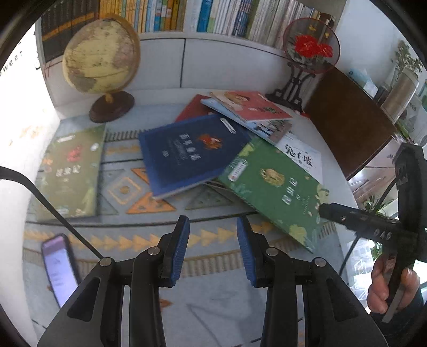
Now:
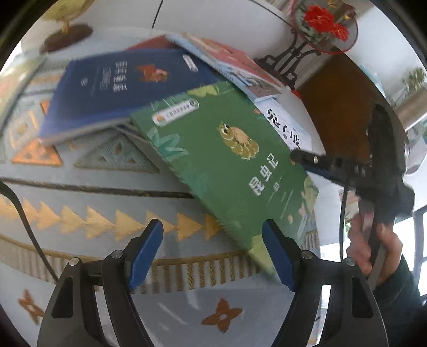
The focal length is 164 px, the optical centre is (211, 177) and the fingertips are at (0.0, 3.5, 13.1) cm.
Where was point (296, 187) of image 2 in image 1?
[311, 193]
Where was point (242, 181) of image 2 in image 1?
[278, 199]
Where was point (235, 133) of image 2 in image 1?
[269, 172]
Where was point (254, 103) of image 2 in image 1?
[276, 146]
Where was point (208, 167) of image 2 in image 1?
[260, 197]
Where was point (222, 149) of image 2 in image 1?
[265, 185]
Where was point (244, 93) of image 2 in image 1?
[268, 142]
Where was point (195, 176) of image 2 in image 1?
[256, 202]
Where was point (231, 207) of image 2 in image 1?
[275, 213]
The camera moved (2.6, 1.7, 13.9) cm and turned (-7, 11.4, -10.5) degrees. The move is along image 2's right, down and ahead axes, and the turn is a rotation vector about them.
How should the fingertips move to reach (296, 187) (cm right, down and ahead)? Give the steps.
Match in image 1: (311, 193)
Lens distortion: too large to triangulate
Depth: about 19.9 cm
Right of the camera: about 11.4 cm
Down from the camera: about 1.3 cm
From the fingertips = (right, down, depth) - fingertips = (11.4, 1.3, 19.9) - (0.0, 3.5, 13.1) = (11.4, -2.2, 6.8) cm
Would closing now pinch that exact spot? no
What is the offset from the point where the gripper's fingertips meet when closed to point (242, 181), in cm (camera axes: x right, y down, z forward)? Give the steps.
Match in image 1: (278, 199)
Lens distortion: small
With the camera's turn undone = (278, 199) rotated by (7, -11.4, 10.5) degrees = (239, 186)
Shift in y = 186 - 181 = 5 px, too small to triangulate
Depth: about 15.2 cm
Right of the camera = (x - centre x) * depth / focal length = (242 - 211) * 15.2 / 164 = 2.9 cm
Down from the camera = (y - centre y) * depth / focal length = (181 - 177) * 15.2 / 164 = 0.4 cm
From the fingertips = (right, down, depth) - fingertips = (2.9, 0.4, 15.2) - (0.0, 3.5, 13.1) = (2.9, -3.1, 2.1) cm
Would closing now pinch that exact spot? no
